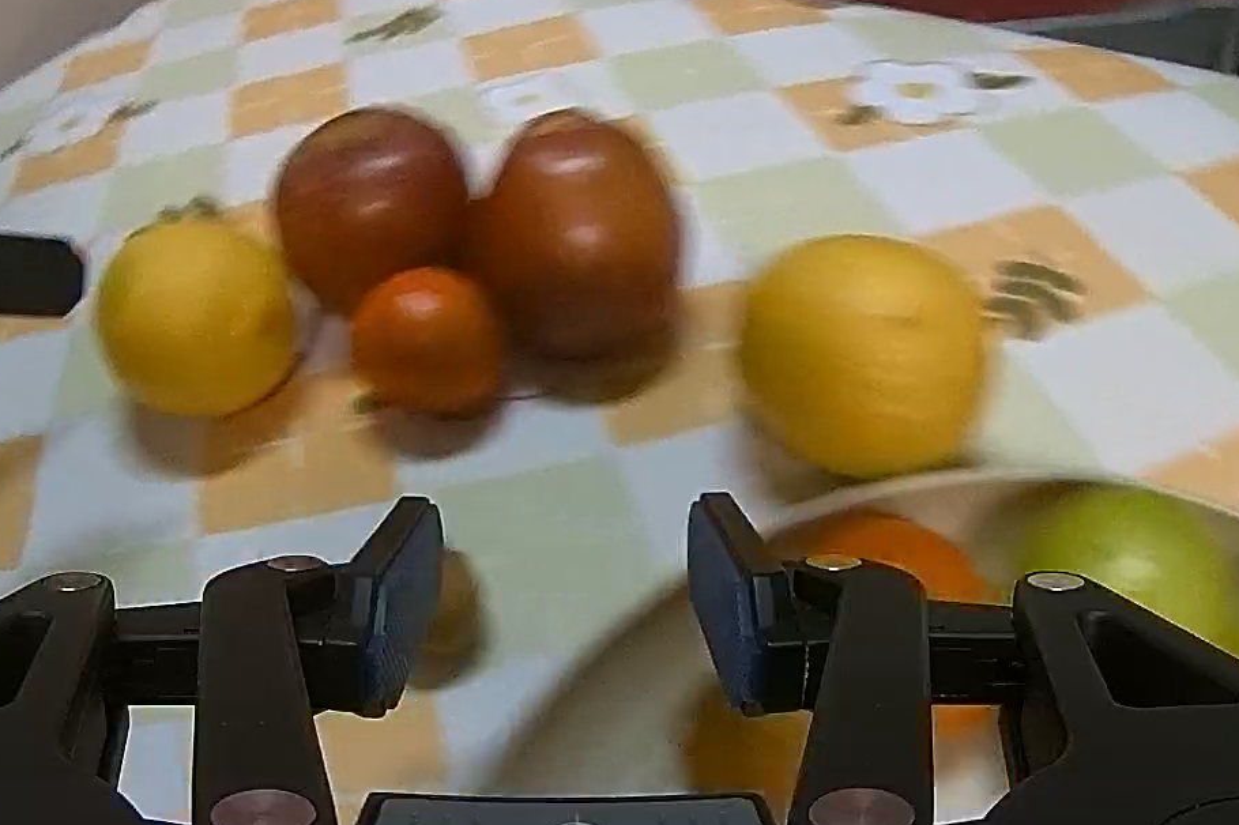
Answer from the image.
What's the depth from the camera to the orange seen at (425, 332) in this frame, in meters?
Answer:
0.253
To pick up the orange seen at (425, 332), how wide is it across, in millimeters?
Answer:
39
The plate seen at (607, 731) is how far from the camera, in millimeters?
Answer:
176
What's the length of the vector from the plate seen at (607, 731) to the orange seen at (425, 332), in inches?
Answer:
4.5
